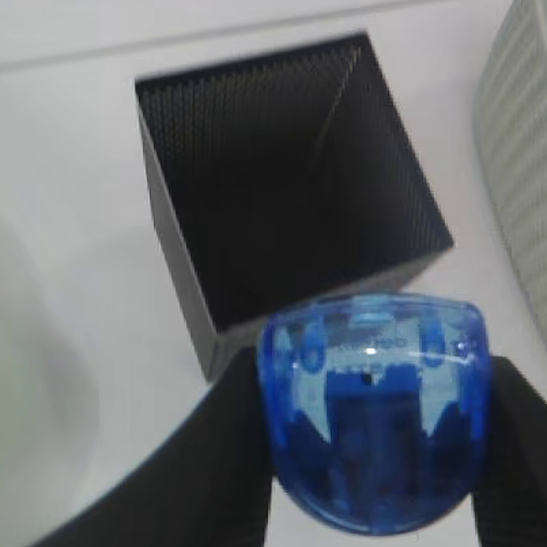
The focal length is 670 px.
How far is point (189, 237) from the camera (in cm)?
27.9
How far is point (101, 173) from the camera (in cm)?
28.4
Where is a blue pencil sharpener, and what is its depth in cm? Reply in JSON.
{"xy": [377, 380], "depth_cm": 10.2}
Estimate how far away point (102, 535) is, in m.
0.067
